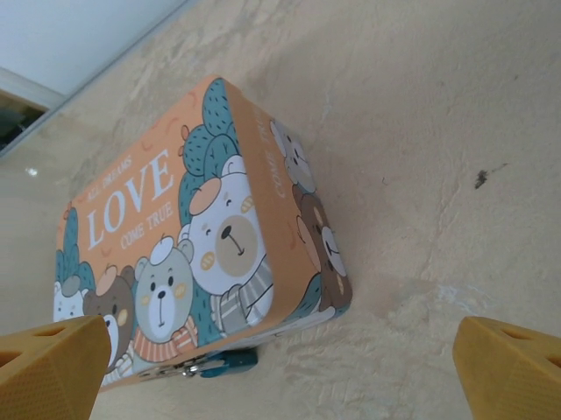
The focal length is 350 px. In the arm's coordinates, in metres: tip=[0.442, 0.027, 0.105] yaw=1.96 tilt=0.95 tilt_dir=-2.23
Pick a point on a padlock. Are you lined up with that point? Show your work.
Padlock: at (226, 361)
Going straight down, the gripper lands at: (393, 326)
Error right in the image ~ -0.087 m
Error up in the image ~ -0.020 m
Image right, in the arm's axes = (cos(yaw), sin(yaw)) = (cos(1.96), sin(1.96)) = (-0.379, 0.925)
Image up, in the arm's axes = (-sin(yaw), cos(yaw)) = (-0.925, -0.379)
Move = error right * image right + error up * image up = -0.087 * (-0.379, 0.925) + (-0.020) * (-0.925, -0.379) = (0.051, -0.073) m
Goal = tip + move = (0.442, 0.027) + (0.051, -0.073) = (0.493, -0.046) m
Distance to move = sqrt(0.051**2 + (-0.073)**2) = 0.089 m
Lined up (within 0.02 m)? 0.089 >= 0.02, so no
